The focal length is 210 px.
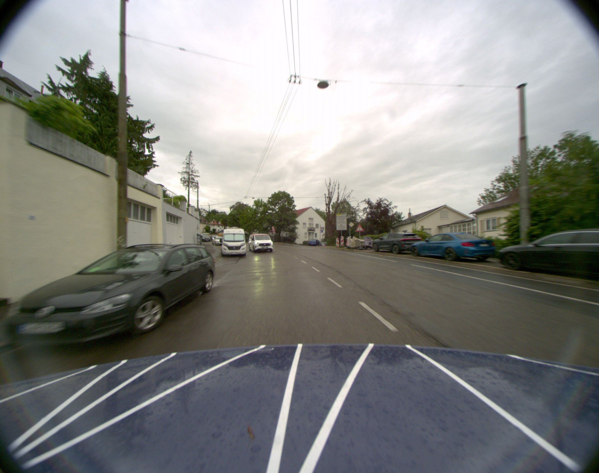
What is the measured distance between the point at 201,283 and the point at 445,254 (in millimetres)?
11090

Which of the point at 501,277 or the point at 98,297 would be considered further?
the point at 501,277

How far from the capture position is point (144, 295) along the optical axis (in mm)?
3619

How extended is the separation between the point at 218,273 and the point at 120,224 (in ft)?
14.1

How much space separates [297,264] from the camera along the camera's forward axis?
1243 centimetres

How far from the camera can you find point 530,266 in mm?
6914

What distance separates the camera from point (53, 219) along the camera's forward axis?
5.80 metres

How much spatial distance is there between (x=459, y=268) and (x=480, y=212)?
21.1 meters

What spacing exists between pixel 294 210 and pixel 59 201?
45.7m

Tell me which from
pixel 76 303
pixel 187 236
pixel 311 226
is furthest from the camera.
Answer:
pixel 311 226

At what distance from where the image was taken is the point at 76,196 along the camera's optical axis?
21.2ft

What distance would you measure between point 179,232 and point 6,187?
1017 cm

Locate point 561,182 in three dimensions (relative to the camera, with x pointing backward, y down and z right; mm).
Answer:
(-8263, -2204, 10255)

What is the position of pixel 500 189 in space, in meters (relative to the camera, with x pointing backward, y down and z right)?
(-30.13, -7.12, 28.61)

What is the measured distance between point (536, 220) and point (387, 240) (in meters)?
7.83

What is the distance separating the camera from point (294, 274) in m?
9.41

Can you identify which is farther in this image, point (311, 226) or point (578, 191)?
point (311, 226)

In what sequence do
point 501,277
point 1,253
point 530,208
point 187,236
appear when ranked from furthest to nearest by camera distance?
point 187,236 → point 530,208 → point 501,277 → point 1,253

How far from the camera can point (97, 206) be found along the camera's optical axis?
23.8ft

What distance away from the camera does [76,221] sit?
21.3 feet

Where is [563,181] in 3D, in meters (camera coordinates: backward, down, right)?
(-9.33, -2.55, 11.68)

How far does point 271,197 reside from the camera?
168 ft

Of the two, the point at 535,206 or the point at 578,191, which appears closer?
the point at 578,191
